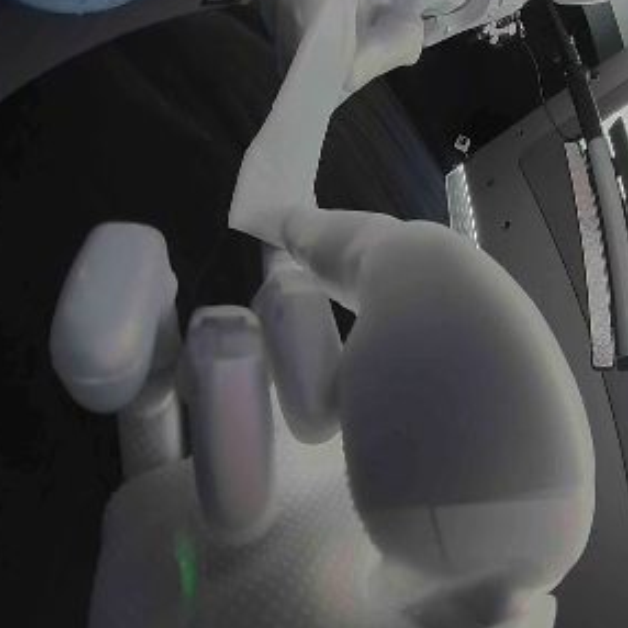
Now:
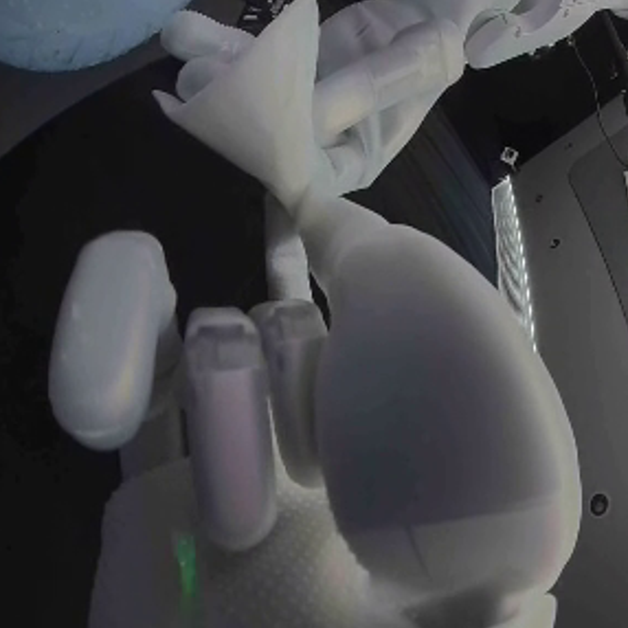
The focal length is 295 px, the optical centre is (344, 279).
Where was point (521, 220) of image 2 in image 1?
[474, 205]
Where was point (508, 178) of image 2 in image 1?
[461, 166]
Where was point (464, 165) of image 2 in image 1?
[418, 152]
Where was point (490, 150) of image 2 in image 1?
[444, 137]
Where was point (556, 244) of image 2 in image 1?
[507, 226]
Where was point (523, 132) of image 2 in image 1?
[474, 120]
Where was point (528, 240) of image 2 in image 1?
[480, 223]
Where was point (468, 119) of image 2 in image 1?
[422, 108]
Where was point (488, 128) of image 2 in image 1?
[442, 116]
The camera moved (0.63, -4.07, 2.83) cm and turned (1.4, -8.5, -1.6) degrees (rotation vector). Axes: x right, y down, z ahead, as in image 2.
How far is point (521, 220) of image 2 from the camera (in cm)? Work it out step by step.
In image 1: (474, 205)
Lens distortion: too large to triangulate
Estimated depth ≈ 239.4 cm
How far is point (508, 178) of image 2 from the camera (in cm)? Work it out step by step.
In image 1: (461, 166)
Lens distortion: too large to triangulate
Estimated depth ≈ 287.1 cm
